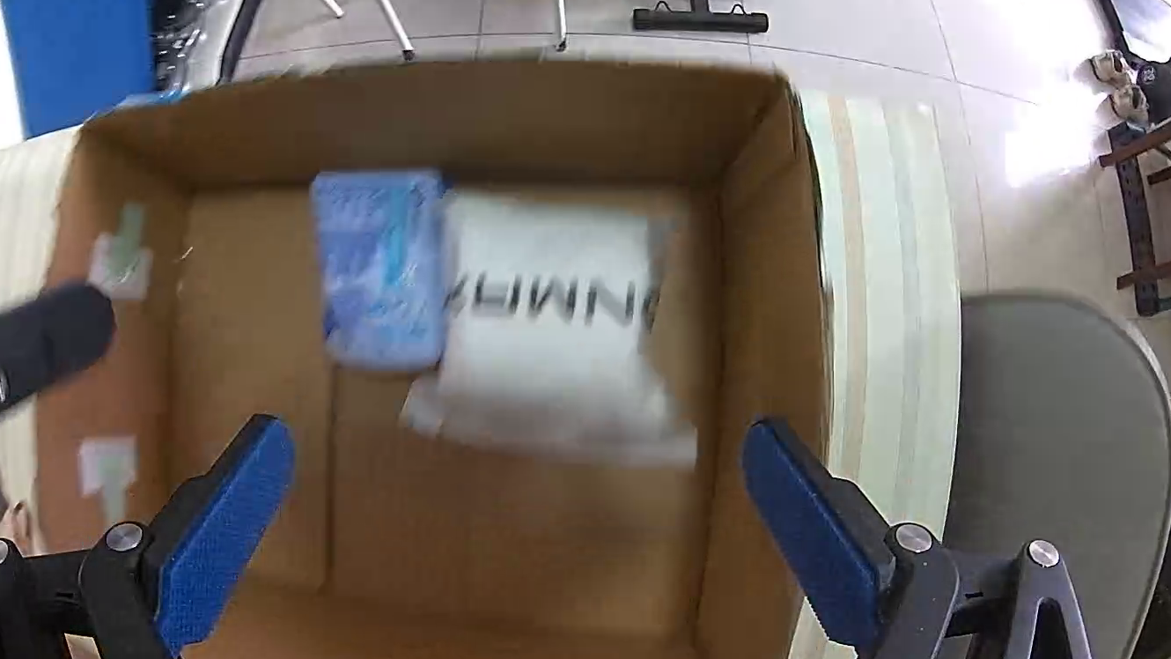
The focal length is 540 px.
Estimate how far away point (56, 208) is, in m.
0.204
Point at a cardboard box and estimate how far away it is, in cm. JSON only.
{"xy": [444, 598], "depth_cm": 24.6}
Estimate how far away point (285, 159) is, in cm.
26.0
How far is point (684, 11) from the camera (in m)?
1.058
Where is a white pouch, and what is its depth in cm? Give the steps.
Pixel: (556, 292)
Opposite edges: (546, 454), (579, 207)
Span in the image = √((579 − 546)² + (454 − 207)²) = 249 px
Actual span ≈ 10.5 cm
Depth = focal length × actual span ÷ span in the image = 540 × 10.5 ÷ 249 = 22.8 cm
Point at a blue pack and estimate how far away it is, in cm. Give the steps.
Pixel: (376, 220)
Opposite edges: (377, 172), (379, 369)
Span in the image = √((379 − 377)² + (369 − 172)²) = 197 px
Actual span ≈ 9.2 cm
Depth = focal length × actual span ÷ span in the image = 540 × 9.2 ÷ 197 = 25.2 cm
